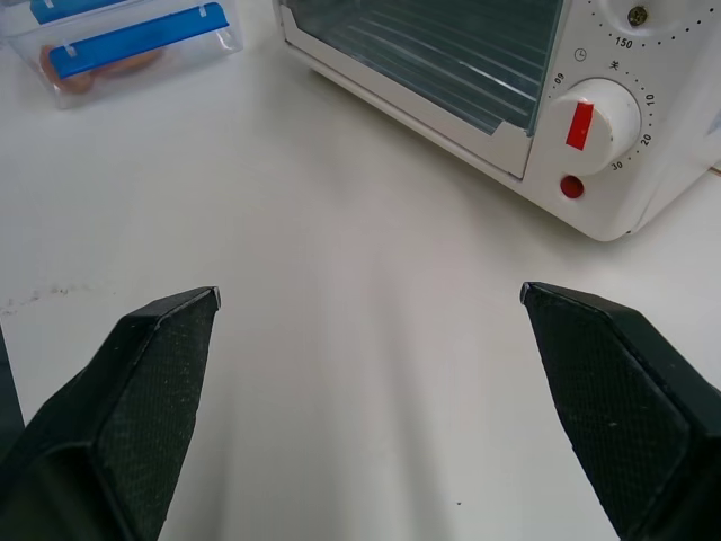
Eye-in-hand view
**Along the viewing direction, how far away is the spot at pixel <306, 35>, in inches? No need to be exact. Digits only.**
14

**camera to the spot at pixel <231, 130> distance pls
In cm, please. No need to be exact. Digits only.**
35

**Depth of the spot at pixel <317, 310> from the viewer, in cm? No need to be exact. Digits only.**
23

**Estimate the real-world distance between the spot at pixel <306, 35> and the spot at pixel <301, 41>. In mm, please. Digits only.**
7

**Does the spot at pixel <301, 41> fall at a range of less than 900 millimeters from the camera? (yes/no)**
Yes

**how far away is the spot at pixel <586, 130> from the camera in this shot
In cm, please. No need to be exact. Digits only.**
18

